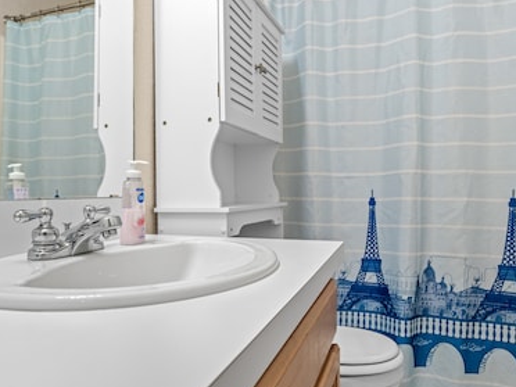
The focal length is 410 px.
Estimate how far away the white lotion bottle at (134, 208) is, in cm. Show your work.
Endpoints: (137, 160), (131, 245)
Real size ≈ 20.3 cm
Apparent size = √((137 − 131)² + (245 − 160)²) = 85 px
Depth = focal length × real size / apparent size = 410 × 20.3 / 85 = 97.9 cm
